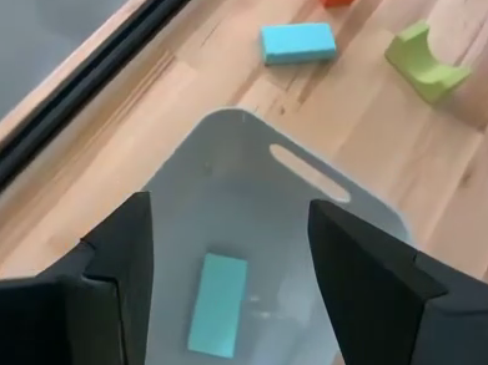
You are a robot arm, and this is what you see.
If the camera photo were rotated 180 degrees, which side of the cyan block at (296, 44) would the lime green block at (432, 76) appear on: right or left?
left
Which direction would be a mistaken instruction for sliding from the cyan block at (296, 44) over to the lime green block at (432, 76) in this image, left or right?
left
